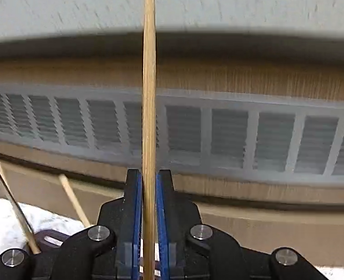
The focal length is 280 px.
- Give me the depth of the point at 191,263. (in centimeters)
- 7.7 cm
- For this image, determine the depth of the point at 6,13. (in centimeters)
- 18.7 cm
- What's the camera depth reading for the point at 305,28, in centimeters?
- 14.3 cm
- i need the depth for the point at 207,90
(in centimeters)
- 20.7 cm
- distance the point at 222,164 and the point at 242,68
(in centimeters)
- 8.8 cm
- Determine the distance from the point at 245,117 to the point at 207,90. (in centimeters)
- 3.7 cm
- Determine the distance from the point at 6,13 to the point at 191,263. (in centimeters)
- 23.0 cm
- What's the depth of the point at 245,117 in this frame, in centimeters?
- 21.0 cm
